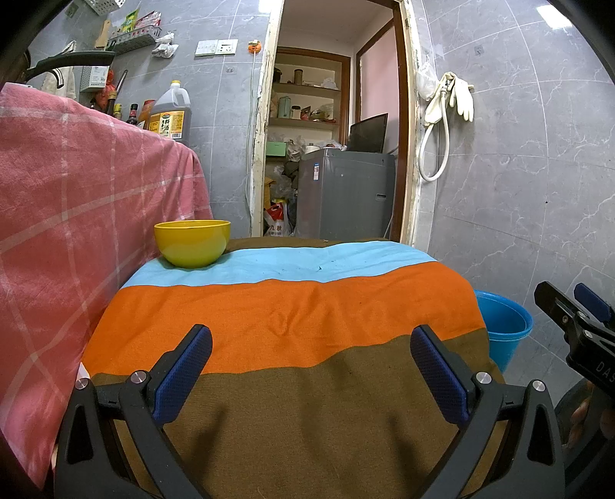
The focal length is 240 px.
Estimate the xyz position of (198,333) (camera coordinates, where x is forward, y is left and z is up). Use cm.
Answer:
(9.7, 5.1, -3.5)

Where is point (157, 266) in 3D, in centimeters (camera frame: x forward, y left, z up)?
(31.3, 23.6, -1.2)

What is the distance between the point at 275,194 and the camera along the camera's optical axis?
186.3cm

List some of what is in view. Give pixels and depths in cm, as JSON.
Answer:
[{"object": "oil jug", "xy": [171, 114], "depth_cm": 51.3}, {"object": "yellow bowl", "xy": [191, 242], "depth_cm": 31.7}]

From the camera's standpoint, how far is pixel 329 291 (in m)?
0.27

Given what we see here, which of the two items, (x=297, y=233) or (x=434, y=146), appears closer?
(x=434, y=146)

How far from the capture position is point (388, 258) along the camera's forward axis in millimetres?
392

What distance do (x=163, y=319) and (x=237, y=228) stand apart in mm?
712

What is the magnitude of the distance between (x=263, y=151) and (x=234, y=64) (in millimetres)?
411

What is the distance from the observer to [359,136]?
1535mm

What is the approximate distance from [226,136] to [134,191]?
0.58 m

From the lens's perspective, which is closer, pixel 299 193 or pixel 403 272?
pixel 403 272

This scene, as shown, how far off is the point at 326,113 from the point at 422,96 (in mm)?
1393

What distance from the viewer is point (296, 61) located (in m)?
1.70

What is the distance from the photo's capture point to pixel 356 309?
0.24m

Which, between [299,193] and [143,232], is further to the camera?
[299,193]

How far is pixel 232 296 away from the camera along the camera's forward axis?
0.25 m

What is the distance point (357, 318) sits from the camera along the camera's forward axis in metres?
0.22
